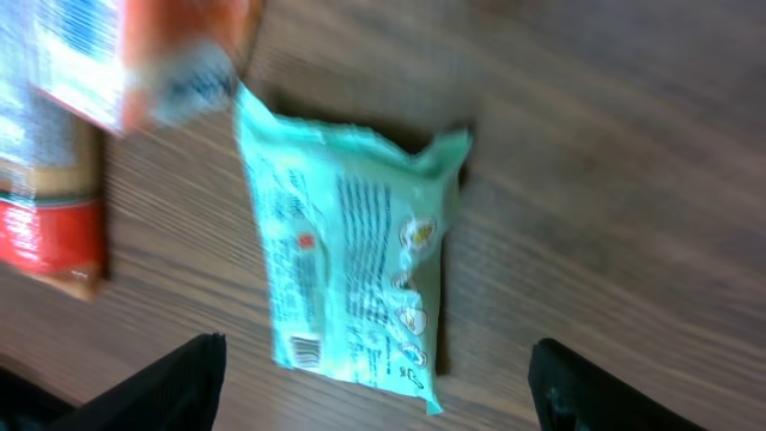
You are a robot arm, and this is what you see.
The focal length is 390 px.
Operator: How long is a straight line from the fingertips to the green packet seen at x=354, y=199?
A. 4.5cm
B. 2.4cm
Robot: A.
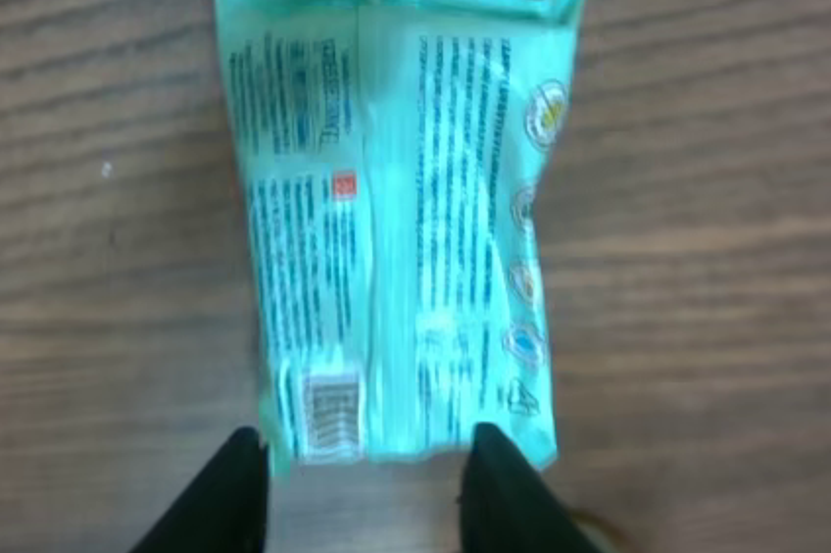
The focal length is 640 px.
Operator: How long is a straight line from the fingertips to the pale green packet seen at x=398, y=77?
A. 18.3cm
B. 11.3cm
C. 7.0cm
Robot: C.
